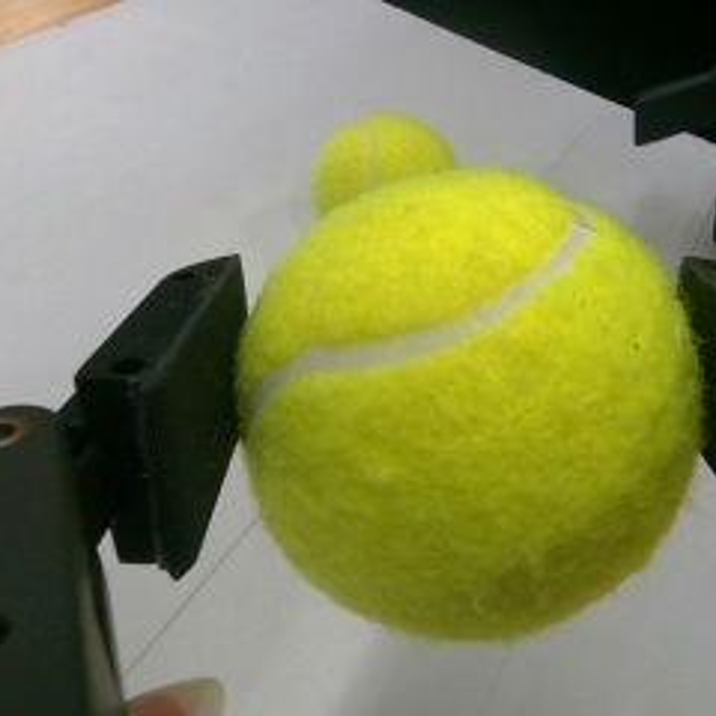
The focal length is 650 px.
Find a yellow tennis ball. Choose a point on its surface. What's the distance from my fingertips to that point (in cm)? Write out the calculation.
Where the fingertips would meet: pixel (445, 330), depth ~ 10.8 cm
Yellow tennis ball: pixel (472, 398), depth ~ 7.4 cm
Ahead = object depth - fingertip depth = 7.4 - 10.8 = -3.4 cm
Right of the fingertips ~ 0.2 cm
Down from the fingertips ~ 0.9 cm
Distance = sqrt(ahead**2 + right**2 + down**2) = sqrt((-3.4)**2 + 0.2**2 + 0.9**2) = 3.5 cm
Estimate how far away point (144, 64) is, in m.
0.383
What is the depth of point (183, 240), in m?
0.295
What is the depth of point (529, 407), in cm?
7.4
